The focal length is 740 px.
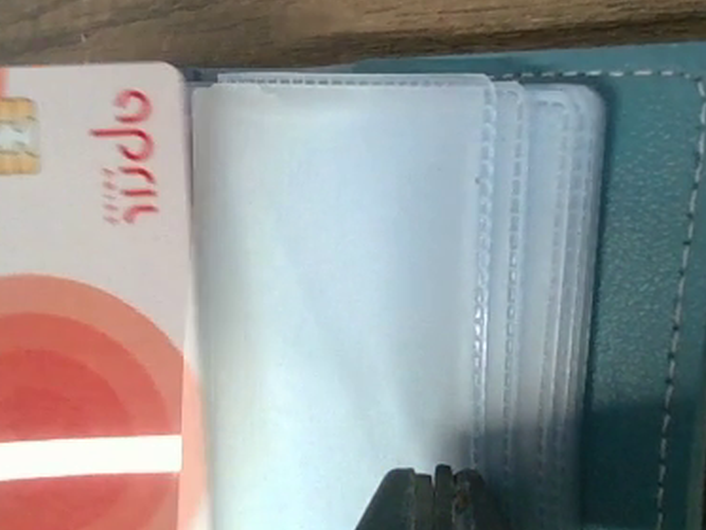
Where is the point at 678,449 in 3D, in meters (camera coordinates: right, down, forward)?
(0.035, 0.020, 0.077)

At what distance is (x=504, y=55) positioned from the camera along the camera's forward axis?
0.306ft

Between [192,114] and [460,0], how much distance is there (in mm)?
43

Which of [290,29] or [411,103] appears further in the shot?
[290,29]

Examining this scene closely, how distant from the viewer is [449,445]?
93 mm

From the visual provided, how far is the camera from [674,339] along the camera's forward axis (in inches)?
3.00

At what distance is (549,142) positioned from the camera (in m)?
0.082

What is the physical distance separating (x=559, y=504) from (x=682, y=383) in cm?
2.1

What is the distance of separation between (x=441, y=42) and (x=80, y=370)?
0.243 ft

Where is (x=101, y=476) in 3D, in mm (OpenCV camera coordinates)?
(-39, 33, 119)

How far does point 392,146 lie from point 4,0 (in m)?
0.163

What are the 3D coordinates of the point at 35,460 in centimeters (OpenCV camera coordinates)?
(-4.9, 3.0, 11.9)

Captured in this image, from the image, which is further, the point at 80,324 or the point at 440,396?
the point at 80,324

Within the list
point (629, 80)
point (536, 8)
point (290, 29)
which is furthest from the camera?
point (290, 29)

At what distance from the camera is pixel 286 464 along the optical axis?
10.9cm

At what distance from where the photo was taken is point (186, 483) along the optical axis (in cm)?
11.7

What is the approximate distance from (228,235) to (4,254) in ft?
0.112

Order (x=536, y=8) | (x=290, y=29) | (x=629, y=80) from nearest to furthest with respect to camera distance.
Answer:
(x=629, y=80)
(x=536, y=8)
(x=290, y=29)

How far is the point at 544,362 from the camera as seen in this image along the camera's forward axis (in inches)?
3.35

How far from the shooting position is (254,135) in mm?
105

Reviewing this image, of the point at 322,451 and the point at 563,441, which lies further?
the point at 322,451

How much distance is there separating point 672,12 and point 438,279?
4.4 cm

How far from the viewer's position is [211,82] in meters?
0.112
